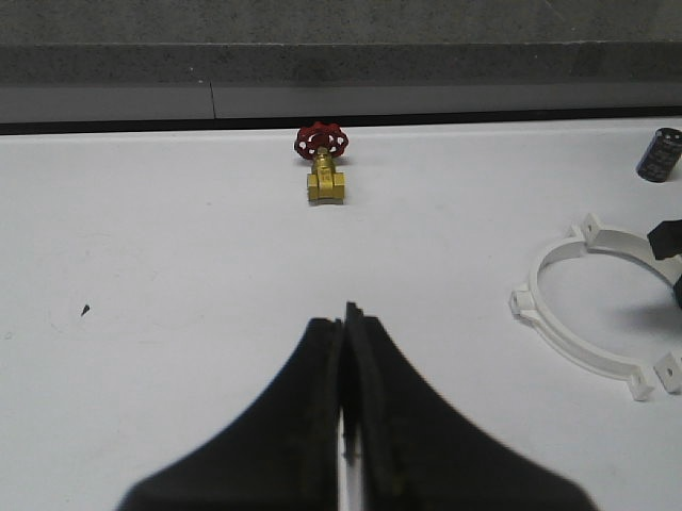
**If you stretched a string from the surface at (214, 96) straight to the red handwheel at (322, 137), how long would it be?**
4.9 in.

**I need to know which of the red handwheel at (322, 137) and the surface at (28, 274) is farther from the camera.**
The red handwheel at (322, 137).

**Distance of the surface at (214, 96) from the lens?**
21.0 in.

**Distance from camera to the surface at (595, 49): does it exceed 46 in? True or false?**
False.

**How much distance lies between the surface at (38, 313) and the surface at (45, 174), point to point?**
6.7 in.

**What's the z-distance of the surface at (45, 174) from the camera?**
19.6 in.

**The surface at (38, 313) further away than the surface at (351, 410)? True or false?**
True.

